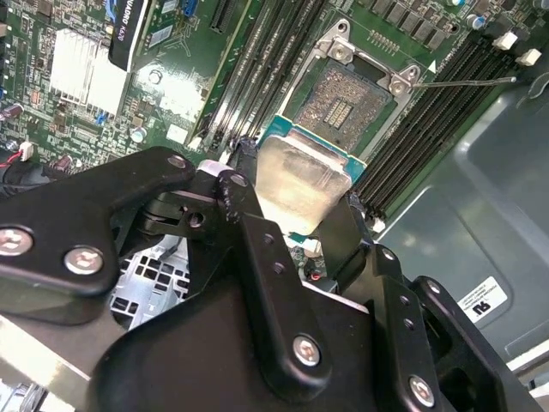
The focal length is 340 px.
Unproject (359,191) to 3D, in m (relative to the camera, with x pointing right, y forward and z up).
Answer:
(0.070, 0.274, 0.010)

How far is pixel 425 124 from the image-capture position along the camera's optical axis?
0.781ft

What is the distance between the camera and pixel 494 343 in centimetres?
16.9

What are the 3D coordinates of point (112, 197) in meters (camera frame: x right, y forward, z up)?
(-0.037, 0.077, 0.002)

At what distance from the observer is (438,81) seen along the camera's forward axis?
225 mm

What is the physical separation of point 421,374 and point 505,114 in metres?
0.222

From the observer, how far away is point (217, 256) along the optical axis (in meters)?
0.098

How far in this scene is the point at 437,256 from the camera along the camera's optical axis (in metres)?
0.229

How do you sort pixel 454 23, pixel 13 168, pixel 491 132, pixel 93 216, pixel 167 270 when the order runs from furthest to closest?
1. pixel 167 270
2. pixel 13 168
3. pixel 491 132
4. pixel 454 23
5. pixel 93 216

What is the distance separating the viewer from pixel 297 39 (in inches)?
8.28

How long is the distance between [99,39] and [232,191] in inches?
6.87

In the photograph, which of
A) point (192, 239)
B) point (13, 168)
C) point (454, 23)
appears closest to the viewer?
point (192, 239)

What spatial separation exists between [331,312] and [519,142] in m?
0.197

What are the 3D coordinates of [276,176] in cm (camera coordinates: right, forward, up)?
(0.2, 14.3, 1.2)

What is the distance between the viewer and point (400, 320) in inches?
3.30

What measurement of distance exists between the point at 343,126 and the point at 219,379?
0.211 metres

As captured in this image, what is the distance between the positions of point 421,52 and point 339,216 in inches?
5.50

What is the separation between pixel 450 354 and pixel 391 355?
0.114 ft

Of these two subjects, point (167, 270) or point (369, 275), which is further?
point (167, 270)

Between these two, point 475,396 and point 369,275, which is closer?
point 475,396

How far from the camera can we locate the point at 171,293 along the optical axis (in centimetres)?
31.0

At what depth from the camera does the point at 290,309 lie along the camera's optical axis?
68mm

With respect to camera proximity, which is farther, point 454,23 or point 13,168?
point 13,168
